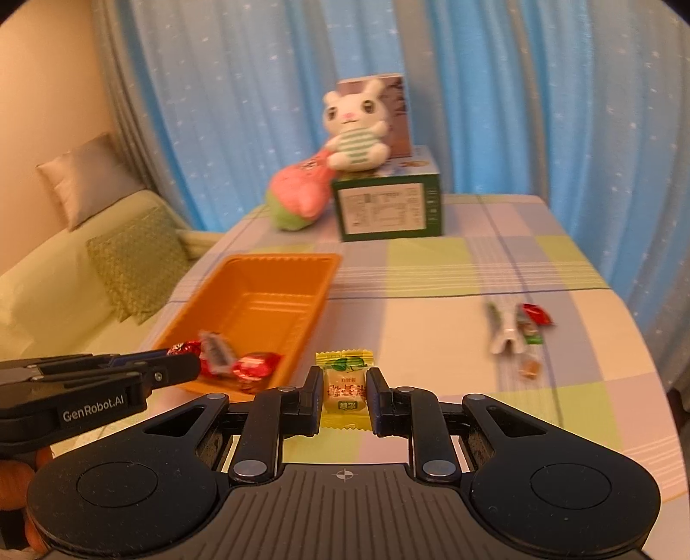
Query: If I'm looking through this camera, how far away is the desk at (431, 310)?
Result: I'd estimate 0.45 metres.
Query: If I'm looking through this camera, how far away is the yellow candy at (345, 390)?
Result: I'd estimate 0.14 metres.
Query: If I'm looking through this camera, how far away is the spot at (465, 389)?
Result: I'd estimate 0.34 metres.
Query: If I'm looking through this camera, how far away is the spot at (474, 425)?
Result: I'd estimate 0.08 metres.
